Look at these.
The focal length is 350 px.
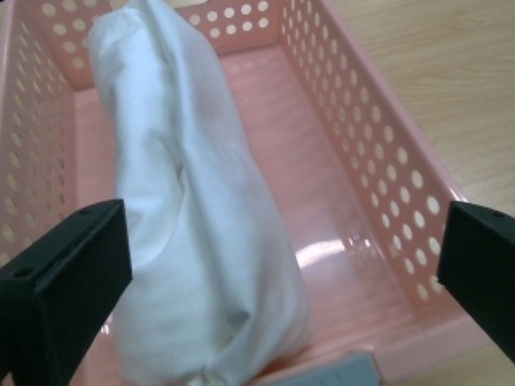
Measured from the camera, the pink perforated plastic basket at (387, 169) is 20 cm away.
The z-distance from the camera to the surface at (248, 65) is 32 cm.
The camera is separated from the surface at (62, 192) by 23 cm.
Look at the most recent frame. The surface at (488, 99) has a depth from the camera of 29 cm.
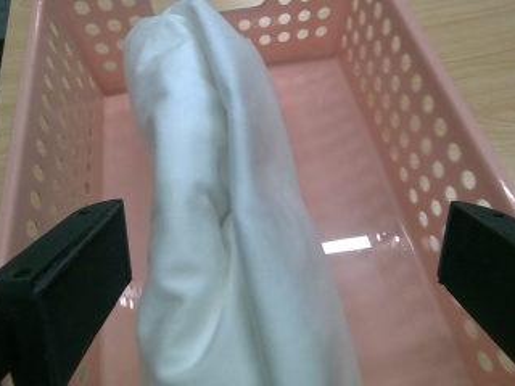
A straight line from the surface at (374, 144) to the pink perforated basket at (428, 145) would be 6 cm long.
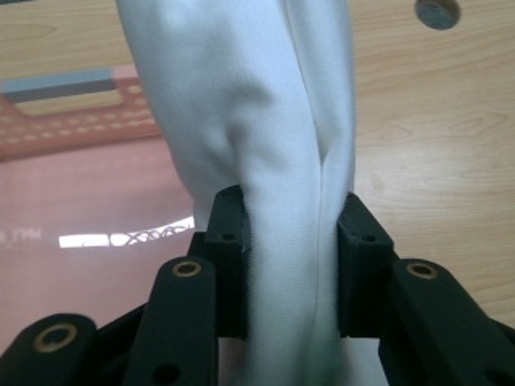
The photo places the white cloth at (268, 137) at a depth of 8 cm.
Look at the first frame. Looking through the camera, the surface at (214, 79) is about 23 cm away.
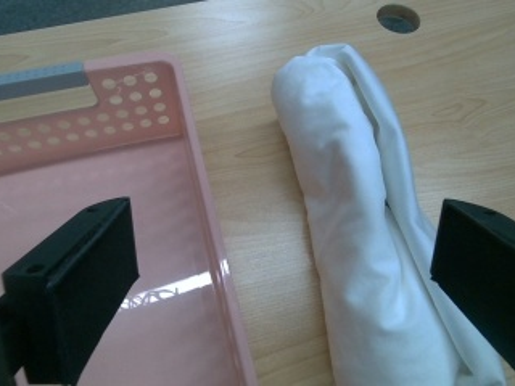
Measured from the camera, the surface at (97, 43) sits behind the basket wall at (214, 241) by 18 cm.
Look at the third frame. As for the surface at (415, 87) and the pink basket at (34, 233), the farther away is the surface at (415, 87).
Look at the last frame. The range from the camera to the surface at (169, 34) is 38 cm.
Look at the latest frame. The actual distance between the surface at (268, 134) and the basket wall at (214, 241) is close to 16 cm.
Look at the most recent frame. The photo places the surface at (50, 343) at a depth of 6 cm.
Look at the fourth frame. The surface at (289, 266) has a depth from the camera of 27 cm.
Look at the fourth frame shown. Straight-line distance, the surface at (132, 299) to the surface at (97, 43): 28 cm.
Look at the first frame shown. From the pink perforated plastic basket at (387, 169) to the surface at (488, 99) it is 17 cm.
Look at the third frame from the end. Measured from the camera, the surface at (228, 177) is 16 cm away.
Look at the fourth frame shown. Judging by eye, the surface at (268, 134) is 32 cm from the camera.
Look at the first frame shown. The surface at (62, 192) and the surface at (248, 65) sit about 19 cm from each other.
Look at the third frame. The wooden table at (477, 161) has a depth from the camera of 33 cm.
